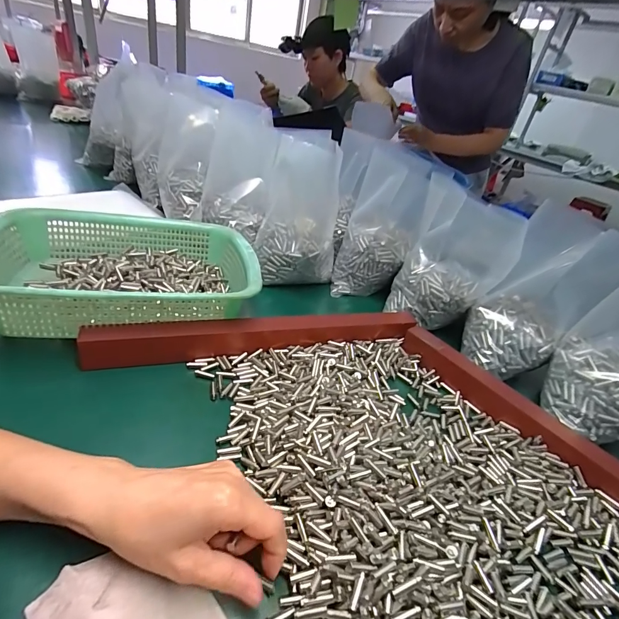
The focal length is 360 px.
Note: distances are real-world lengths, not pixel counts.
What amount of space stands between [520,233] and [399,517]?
13.42 inches

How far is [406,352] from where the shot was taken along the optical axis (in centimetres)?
47.7

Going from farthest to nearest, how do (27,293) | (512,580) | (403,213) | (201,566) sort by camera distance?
(403,213)
(27,293)
(512,580)
(201,566)

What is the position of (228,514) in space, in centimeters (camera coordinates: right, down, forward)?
(-4.7, 11.9, 21.0)

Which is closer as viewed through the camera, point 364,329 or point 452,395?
point 452,395

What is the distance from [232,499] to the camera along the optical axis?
0.703 ft

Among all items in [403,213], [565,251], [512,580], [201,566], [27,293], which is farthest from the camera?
[403,213]

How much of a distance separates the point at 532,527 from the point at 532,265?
0.286 metres

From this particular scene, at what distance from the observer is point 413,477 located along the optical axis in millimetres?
299

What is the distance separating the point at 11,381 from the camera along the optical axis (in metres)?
0.334

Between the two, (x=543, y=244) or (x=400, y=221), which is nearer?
(x=543, y=244)

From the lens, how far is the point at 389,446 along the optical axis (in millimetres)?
334

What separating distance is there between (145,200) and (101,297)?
1.559 ft

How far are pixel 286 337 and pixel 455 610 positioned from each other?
281 mm

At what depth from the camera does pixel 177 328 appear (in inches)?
15.17

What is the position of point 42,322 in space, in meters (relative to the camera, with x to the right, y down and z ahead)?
(-0.257, 0.012, 0.345)

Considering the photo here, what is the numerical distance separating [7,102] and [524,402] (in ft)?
5.487

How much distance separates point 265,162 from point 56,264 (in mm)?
338

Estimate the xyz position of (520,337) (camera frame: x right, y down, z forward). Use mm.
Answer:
(256, 34, 438)

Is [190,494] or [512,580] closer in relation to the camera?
[190,494]

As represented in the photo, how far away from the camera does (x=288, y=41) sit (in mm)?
1345

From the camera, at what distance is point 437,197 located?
19.07 inches

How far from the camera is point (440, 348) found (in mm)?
455
